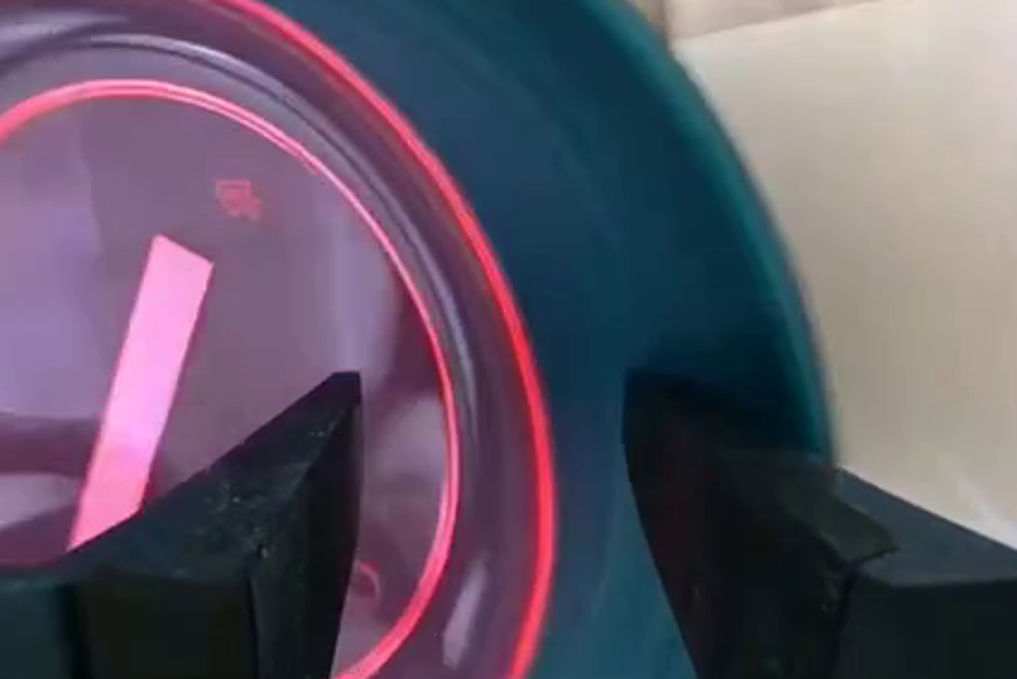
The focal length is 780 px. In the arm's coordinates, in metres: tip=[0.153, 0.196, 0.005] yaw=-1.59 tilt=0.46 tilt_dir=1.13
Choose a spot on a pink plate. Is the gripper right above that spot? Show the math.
Pink plate: at (125, 310)
Going straight down, the gripper lands at: (517, 391)
Offset right in the image: about -0.071 m
Offset up in the image: about 0.006 m
Image right, in the arm's axes = (cos(yaw), sin(yaw)) = (cos(-1.59), sin(-1.59)) = (-0.019, -1.000)
Image up, in the arm's axes = (-sin(yaw), cos(yaw)) = (1.000, -0.019)
Move = offset right * image right + offset up * image up = -0.071 * (-0.019, -1.000) + 0.006 * (1.000, -0.019) = (0.007, 0.071) m
Goal = tip + move = (0.153, 0.196) + (0.007, 0.071) = (0.160, 0.267) m
Length of the move = sqrt(0.007^2 + 0.071^2) = 0.071 m
Lined up (within 0.02 m)? 0.071 >= 0.02, so no
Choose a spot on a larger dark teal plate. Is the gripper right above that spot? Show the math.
Larger dark teal plate: at (677, 212)
Going straight down, the gripper lands at: (517, 391)
Offset right in the image: about 0.021 m
Offset up in the image: about 0.026 m
Image right, in the arm's axes = (cos(yaw), sin(yaw)) = (cos(-1.59), sin(-1.59)) = (-0.019, -1.000)
Image up, in the arm's axes = (-sin(yaw), cos(yaw)) = (1.000, -0.019)
Move = offset right * image right + offset up * image up = 0.021 * (-0.019, -1.000) + 0.026 * (1.000, -0.019) = (0.026, -0.021) m
Goal = tip + move = (0.153, 0.196) + (0.026, -0.021) = (0.179, 0.175) m
Length of the move = sqrt(0.026^2 + (-0.021)^2) = 0.033 m
Lined up (within 0.02 m)? 0.033 >= 0.02, so no
